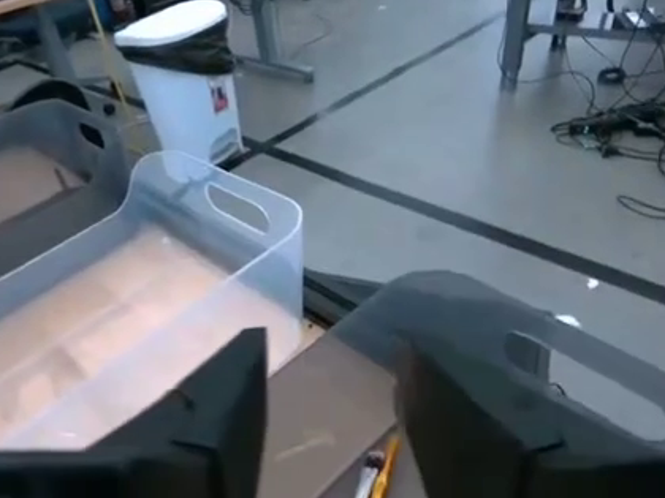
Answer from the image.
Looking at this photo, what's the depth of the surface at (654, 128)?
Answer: around 2.25 m
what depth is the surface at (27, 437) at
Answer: around 0.18 m
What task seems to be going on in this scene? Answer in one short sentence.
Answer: The robot seems to be picking up or sorting small items among open plastic bins.
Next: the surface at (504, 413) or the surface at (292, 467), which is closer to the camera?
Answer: the surface at (504, 413)
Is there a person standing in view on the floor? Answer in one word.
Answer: No
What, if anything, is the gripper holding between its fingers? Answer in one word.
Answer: Nothing
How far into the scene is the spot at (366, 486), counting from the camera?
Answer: around 0.22 m
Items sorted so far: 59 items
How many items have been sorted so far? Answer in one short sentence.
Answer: So far, 59 items have been sorted.
